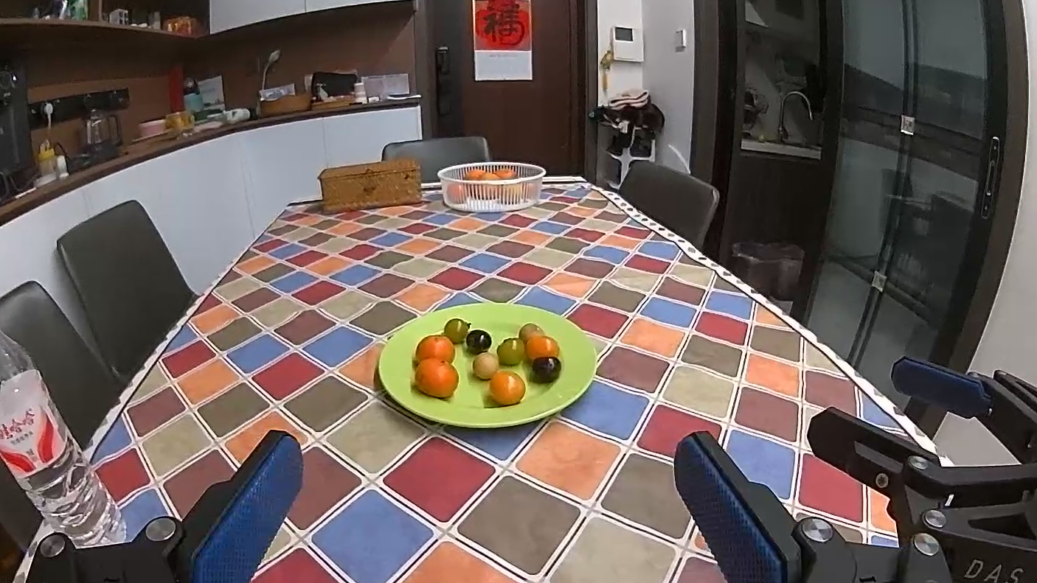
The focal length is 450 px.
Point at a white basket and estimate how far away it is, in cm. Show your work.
Position in the image: (515, 191)
Endpoints: (441, 188), (542, 184)
Size in pixels = √((542 - 441)² + (188 - 184)²) = 101 px
Actual size ≈ 23.6 cm
Depth = focal length · actual size / size in pixels = 450 · 23.6 / 101 = 105.1 cm
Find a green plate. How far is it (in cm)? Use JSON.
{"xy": [470, 408], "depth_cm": 40.0}
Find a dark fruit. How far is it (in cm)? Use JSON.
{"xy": [544, 368], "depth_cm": 43.3}
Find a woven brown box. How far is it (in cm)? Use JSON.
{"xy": [384, 182], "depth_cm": 107.8}
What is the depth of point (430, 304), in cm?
61.1
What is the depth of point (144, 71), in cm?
146.5
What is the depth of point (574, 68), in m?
2.392
